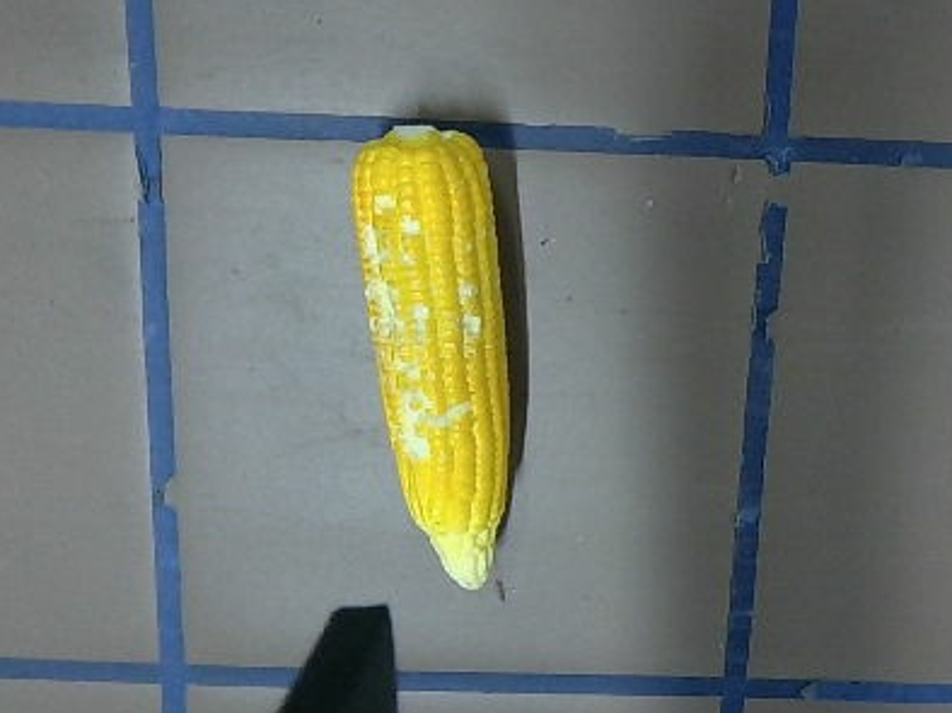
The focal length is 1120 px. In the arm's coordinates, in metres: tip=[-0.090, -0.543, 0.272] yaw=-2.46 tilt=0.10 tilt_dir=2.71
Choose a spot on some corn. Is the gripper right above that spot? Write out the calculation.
Corn: pixel (426, 233)
Spot straight below the gripper: (643, 226)
Error right in the picture ≈ -0.077 m
Error up in the picture ≈ 0.010 m
Picture right, in the arm's axes = (cos(yaw), sin(yaw)) = (cos(-2.46), sin(-2.46)) = (-0.777, -0.630)
Picture up, in the arm's axes = (-sin(yaw), cos(yaw)) = (0.630, -0.777)
Move = error right × picture right + error up × picture up = -0.077 × (-0.777, -0.630) + 0.010 × (0.630, -0.777) = (0.066, 0.041) m
Goal = tip + move = (-0.090, -0.543) + (0.066, 0.041) = (-0.024, -0.502) m
Length of the move = √(0.066² + 0.041²) = 0.078 m
Lined up (within 0.02 m)? 0.078 ≥ 0.02, so no
